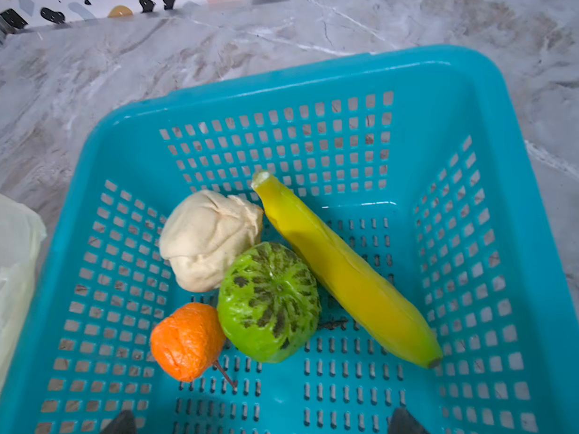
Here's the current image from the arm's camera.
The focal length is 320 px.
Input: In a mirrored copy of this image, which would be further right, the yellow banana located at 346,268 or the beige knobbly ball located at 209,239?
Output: the beige knobbly ball
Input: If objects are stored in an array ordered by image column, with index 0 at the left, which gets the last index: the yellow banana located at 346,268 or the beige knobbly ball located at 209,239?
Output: the yellow banana
